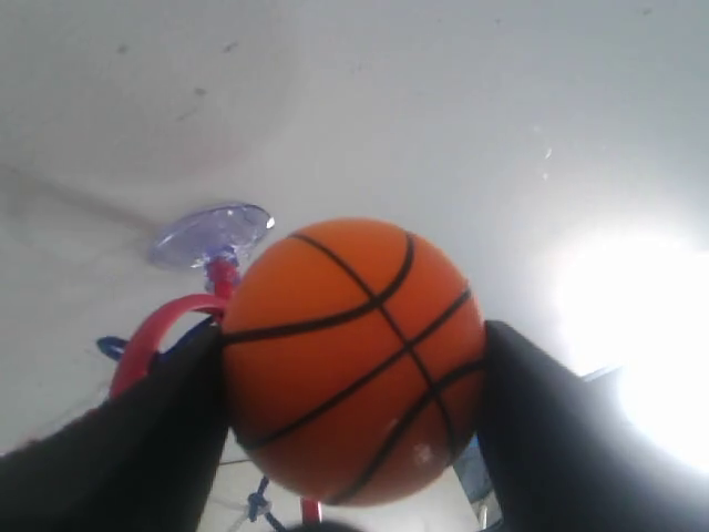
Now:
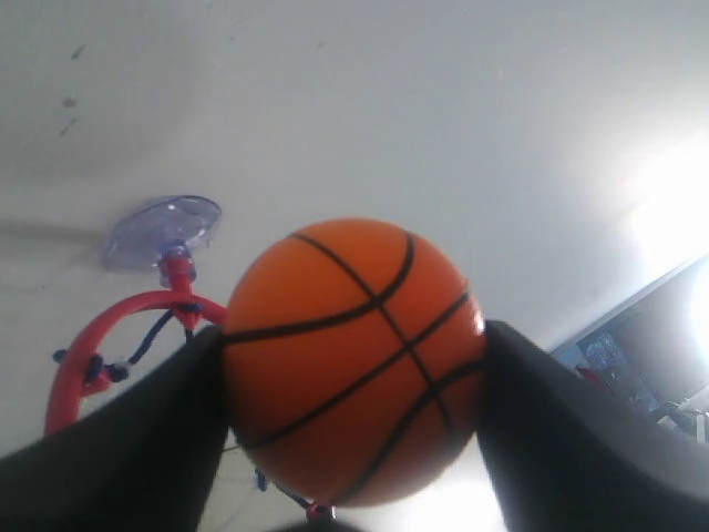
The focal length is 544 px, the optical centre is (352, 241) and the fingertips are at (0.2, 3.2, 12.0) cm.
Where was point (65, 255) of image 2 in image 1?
[119, 240]
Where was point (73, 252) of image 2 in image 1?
[128, 238]
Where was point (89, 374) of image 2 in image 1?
[149, 371]
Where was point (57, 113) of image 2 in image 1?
[183, 100]
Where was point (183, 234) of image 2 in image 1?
[235, 241]
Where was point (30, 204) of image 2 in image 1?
[114, 183]
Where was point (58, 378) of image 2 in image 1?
[119, 373]
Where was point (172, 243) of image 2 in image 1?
[223, 248]
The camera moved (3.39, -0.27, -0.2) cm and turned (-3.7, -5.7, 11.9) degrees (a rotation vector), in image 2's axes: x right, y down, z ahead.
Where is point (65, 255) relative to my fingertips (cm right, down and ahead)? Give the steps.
Match in image 1: (119, 240)
Lens distortion: small
Without the rotation = (119, 240) rotated by (3.7, 5.7, -11.9) degrees = (181, 247)
Shift in x = 181 - 65 = 116 px
Pixels from centre = 181 - 352 = -171 px
Depth = (focal length · move right - pixels from centre · move ahead) / shift = (544 · 3.39 - (-171) · (-0.2)) / 116 = (1844.16 - 34.2) / 116 = 1809.96 / 116 = 15.6 cm
Right of the camera = (x - centre x) · depth / focal length = (65 - 352) · 15.6 / 544 = -8.2 cm
Down from the camera = (y - centre y) · depth / focal length = (255 - 241) · 15.6 / 544 = 0.4 cm
Offset = (right, down, depth) - fingertips = (-8.2, 0.4, 15.6) - (0.2, 3.2, 12.0) = (-8.4, -2.8, 3.6) cm
Between the fingers? no
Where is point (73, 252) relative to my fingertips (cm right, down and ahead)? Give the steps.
Match in image 1: (128, 238)
Lens distortion: small
Without the rotation = (128, 238) rotated by (3.7, 5.7, -11.9) degrees = (189, 243)
Shift in x = 189 - 73 = 116 px
Pixels from centre = 189 - 352 = -163 px
Depth = (focal length · move right - pixels from centre · move ahead) / shift = (544 · 3.39 - (-163) · (-0.2)) / 116 = (1844.16 - 32.6) / 116 = 1811.56 / 116 = 15.6 cm
Right of the camera = (x - centre x) · depth / focal length = (73 - 352) · 15.6 / 544 = -8.0 cm
Down from the camera = (y - centre y) · depth / focal length = (252 - 241) · 15.6 / 544 = 0.3 cm
Offset = (right, down, depth) - fingertips = (-8.0, 0.3, 15.6) - (0.2, 3.2, 12.0) = (-8.2, -2.9, 3.6) cm
Between the fingers? no
